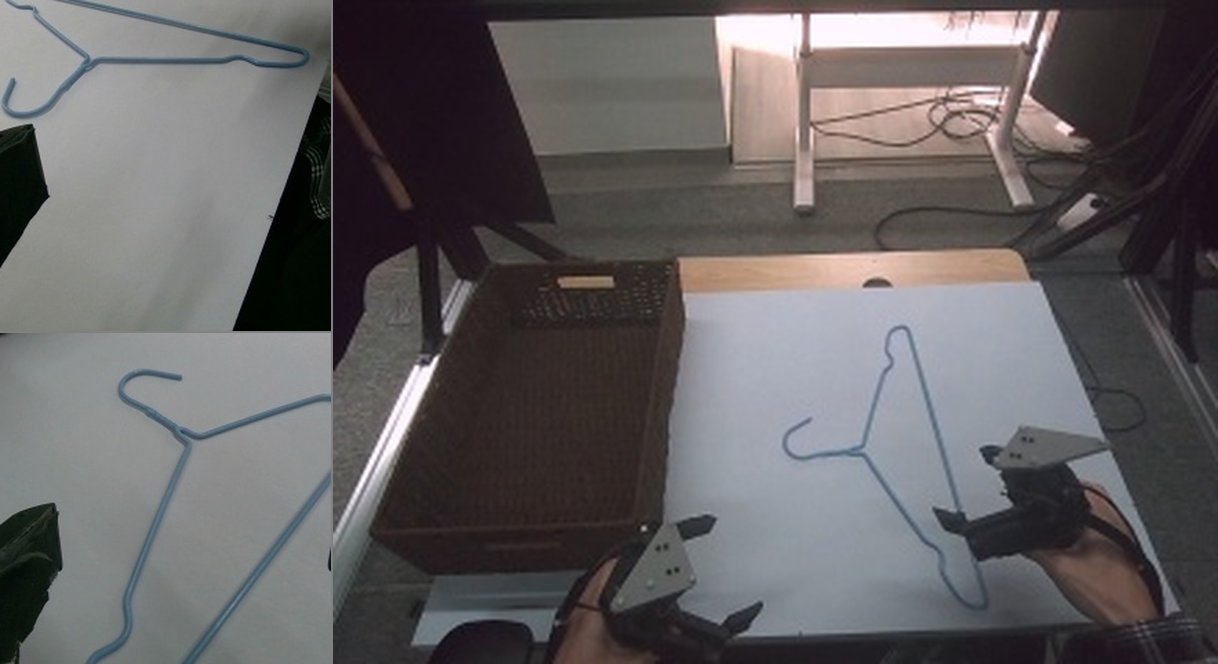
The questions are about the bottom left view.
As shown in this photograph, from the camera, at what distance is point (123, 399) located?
0.271 meters

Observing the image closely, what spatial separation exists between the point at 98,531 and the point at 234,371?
0.676 feet

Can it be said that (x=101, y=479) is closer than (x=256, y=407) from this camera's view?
Yes

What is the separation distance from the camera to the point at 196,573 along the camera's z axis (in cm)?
19.0

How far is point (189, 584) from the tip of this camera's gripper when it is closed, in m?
0.088

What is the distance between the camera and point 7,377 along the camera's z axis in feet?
0.936

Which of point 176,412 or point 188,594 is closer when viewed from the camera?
point 188,594

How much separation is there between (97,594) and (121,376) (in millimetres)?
204

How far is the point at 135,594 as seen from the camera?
18.3cm

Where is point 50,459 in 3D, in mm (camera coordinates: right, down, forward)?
(-90, -31, 237)

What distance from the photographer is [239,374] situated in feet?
0.950

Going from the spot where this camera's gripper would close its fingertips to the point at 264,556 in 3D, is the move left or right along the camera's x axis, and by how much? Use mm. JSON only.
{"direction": "right", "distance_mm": 54}

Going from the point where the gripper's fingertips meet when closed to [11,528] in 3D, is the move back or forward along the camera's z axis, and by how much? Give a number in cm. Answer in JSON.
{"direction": "back", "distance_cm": 3.7}

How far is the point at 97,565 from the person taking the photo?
192 mm

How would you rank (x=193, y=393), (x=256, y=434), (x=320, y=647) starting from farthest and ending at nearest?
(x=193, y=393) > (x=256, y=434) > (x=320, y=647)

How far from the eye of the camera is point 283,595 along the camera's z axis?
0.182 metres

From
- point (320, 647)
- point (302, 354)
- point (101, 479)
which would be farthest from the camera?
point (302, 354)

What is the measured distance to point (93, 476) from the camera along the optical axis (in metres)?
0.228

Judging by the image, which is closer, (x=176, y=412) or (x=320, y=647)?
(x=320, y=647)

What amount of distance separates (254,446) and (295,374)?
0.107 m

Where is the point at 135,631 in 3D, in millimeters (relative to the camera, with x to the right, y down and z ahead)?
(-17, 76, 172)

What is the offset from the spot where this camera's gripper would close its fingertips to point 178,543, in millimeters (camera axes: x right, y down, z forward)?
(-1, 23, 88)

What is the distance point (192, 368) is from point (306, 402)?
0.113 m

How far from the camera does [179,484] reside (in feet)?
0.737

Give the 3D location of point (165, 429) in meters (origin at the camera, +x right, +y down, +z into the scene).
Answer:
(0.000, -0.059, 0.253)

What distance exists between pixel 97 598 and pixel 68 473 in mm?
99

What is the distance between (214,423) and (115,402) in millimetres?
91
